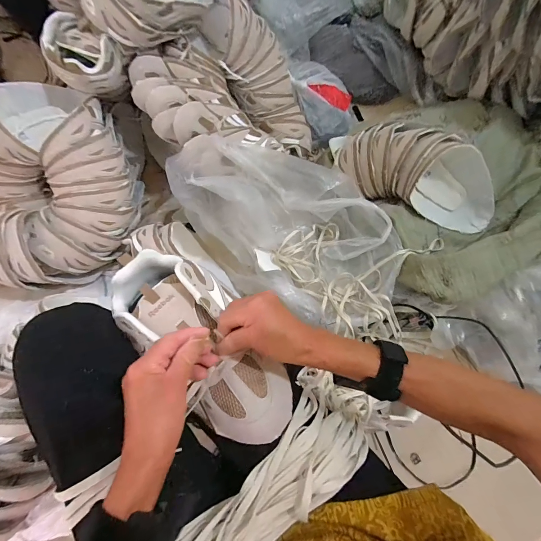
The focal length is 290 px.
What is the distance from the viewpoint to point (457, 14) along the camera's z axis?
0.73 metres

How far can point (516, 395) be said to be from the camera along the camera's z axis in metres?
0.25

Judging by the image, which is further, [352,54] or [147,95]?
[352,54]

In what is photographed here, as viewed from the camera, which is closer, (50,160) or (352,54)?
(50,160)

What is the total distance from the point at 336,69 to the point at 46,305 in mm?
983

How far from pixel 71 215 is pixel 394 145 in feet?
2.28

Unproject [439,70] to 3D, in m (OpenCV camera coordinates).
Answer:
(0.470, -0.556, 0.814)

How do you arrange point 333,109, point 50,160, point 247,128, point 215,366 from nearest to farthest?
point 215,366 → point 50,160 → point 247,128 → point 333,109

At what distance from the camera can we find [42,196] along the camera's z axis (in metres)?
0.67

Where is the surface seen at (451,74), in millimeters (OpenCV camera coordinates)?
(492, -535, 796)

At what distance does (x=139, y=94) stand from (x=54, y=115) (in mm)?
222

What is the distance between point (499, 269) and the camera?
0.61 m

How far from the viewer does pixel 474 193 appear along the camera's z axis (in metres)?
0.68

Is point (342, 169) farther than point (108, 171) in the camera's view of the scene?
Yes

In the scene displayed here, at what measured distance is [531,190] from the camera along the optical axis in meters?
0.69

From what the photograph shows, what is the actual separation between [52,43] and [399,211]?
801 millimetres

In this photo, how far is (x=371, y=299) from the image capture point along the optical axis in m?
0.65

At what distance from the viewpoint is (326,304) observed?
66.6 centimetres

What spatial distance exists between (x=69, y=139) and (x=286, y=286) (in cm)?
52.6

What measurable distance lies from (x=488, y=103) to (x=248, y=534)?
1.03m

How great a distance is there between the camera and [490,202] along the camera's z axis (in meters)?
0.67

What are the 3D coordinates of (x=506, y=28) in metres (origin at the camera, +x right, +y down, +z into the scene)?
(0.525, -0.538, 0.651)

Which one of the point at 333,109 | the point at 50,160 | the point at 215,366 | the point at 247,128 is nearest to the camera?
the point at 215,366
